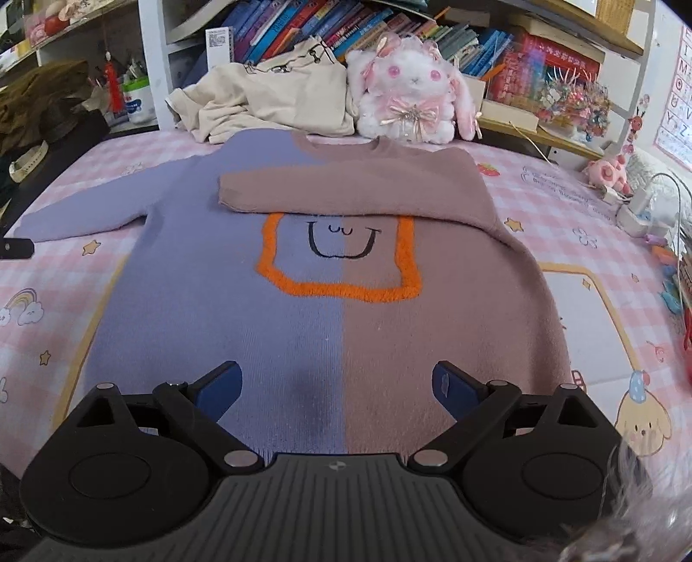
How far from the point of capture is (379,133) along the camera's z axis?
45.2 cm

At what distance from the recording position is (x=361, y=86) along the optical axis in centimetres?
42.5

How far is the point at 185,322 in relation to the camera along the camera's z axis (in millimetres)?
222

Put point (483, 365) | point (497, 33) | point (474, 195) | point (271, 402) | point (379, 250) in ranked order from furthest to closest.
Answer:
1. point (497, 33)
2. point (474, 195)
3. point (379, 250)
4. point (483, 365)
5. point (271, 402)

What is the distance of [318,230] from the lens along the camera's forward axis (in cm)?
29.6

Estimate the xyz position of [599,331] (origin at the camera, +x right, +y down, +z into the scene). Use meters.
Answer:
(0.261, 0.043, 0.236)

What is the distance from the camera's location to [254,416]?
7.02 inches

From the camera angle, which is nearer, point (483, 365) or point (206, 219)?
point (483, 365)

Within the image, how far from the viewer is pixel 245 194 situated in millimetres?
325

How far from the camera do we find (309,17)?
43.0 cm

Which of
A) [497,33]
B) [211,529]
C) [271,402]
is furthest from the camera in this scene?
[497,33]

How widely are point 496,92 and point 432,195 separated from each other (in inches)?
15.14

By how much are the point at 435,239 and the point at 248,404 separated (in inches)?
8.62

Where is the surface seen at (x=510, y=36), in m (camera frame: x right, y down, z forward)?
(0.333, -0.475, 0.400)

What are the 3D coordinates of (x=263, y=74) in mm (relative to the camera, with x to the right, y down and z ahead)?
(-121, -364, 452)

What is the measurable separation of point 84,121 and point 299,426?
732 mm

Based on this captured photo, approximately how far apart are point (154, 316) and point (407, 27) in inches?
23.99

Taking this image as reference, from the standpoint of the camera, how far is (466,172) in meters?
0.36

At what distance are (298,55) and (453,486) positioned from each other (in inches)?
24.36

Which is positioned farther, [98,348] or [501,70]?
[501,70]

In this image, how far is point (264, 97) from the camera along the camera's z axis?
1.451 feet

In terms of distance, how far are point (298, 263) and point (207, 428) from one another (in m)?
0.21

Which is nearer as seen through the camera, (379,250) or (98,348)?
(98,348)
